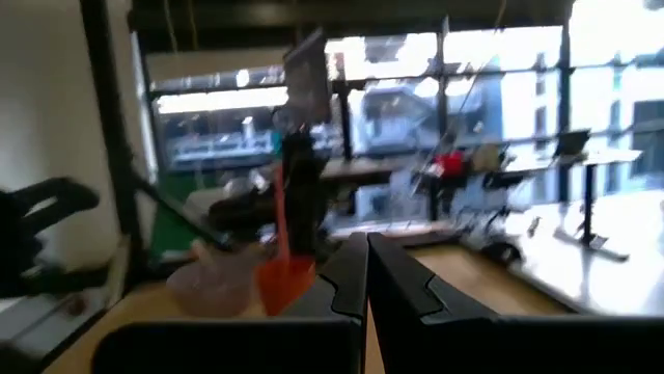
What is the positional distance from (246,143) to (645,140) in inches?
171.10

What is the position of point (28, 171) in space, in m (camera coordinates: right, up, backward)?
(-2.371, 0.119, -2.533)

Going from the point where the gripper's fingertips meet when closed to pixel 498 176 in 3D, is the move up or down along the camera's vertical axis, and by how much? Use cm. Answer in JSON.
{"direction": "up", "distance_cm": 10.3}

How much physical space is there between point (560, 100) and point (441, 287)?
173.65 inches

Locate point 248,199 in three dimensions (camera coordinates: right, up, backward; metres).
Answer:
(-0.303, -0.042, -1.126)

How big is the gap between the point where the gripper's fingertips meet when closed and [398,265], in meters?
0.030

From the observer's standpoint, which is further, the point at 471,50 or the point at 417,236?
the point at 471,50

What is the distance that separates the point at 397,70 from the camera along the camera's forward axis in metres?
3.450

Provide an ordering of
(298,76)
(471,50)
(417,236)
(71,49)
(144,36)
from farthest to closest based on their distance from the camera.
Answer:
(471,50) → (144,36) → (71,49) → (298,76) → (417,236)

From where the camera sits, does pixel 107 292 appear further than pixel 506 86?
No

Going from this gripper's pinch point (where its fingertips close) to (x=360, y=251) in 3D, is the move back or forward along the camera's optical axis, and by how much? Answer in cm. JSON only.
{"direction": "back", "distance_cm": 2.1}

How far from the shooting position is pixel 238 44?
322.2cm

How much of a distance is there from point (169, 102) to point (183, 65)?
37.2 centimetres

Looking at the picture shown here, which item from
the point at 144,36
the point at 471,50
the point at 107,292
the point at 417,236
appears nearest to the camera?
the point at 107,292

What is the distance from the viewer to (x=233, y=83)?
10.670 feet

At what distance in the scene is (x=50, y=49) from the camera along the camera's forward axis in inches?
96.38

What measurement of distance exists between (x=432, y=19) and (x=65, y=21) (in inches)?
123.45

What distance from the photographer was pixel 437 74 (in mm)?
3495

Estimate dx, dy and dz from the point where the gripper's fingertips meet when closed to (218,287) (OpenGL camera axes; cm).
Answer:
(-22.6, -16.0, -48.8)

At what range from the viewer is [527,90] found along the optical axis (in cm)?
361.4

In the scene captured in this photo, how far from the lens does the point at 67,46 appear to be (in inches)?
97.14

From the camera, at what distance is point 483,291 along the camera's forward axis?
568 mm

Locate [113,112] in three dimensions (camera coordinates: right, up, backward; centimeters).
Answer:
(-44.9, 14.9, -66.2)

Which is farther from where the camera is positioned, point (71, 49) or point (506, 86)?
point (506, 86)

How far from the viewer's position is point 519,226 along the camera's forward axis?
340.4 centimetres

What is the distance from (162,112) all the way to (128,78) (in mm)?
402

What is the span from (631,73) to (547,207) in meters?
1.651
